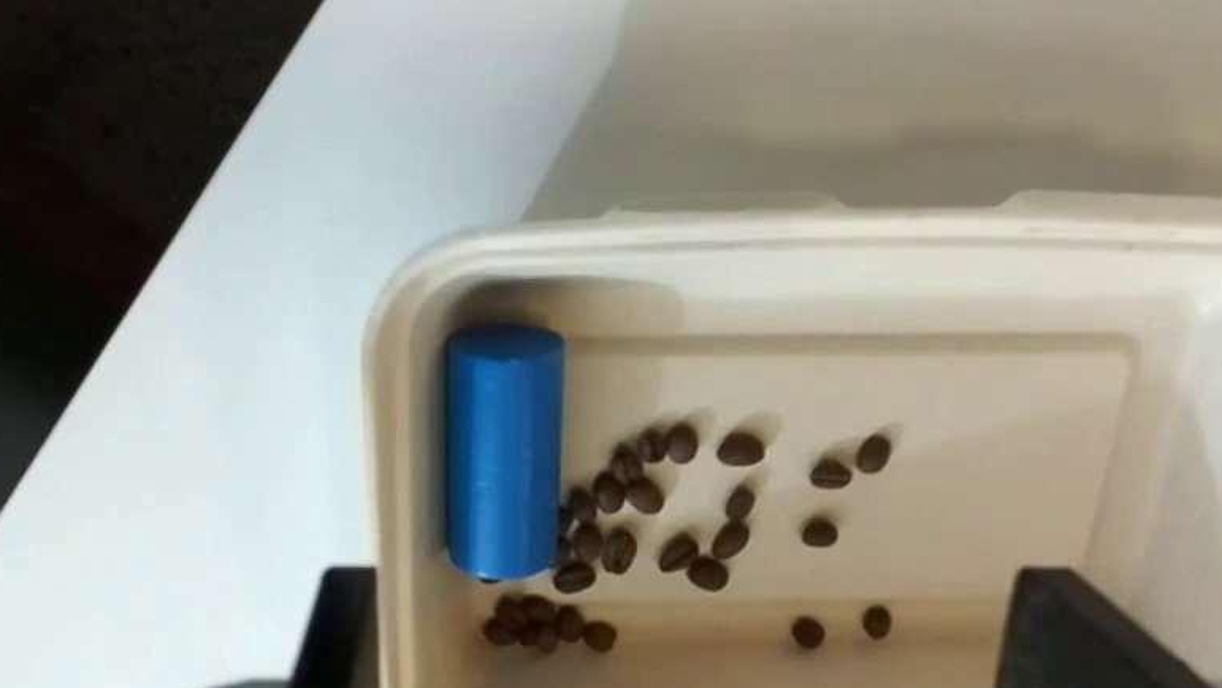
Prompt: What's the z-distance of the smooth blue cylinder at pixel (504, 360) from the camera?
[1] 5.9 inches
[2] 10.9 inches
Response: 2

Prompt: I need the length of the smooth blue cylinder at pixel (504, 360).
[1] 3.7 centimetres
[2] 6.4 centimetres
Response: 2

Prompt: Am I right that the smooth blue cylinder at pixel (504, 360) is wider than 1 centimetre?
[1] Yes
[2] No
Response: 1

